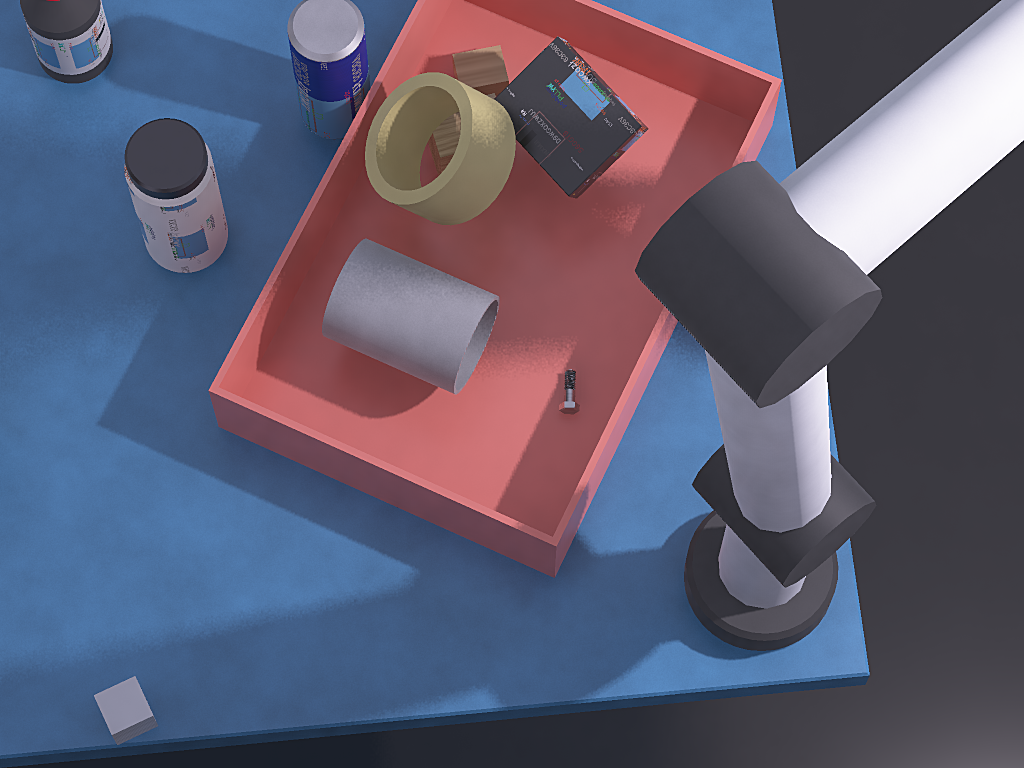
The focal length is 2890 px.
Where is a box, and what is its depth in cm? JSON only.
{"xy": [569, 118], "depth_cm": 201.4}
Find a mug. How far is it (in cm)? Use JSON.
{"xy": [410, 316], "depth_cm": 195.2}
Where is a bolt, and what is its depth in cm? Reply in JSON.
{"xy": [569, 394], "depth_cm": 202.5}
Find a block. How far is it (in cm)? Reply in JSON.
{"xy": [482, 69], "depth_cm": 209.9}
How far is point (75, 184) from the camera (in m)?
2.093
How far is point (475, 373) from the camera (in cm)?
204.1
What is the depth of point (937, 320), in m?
2.782
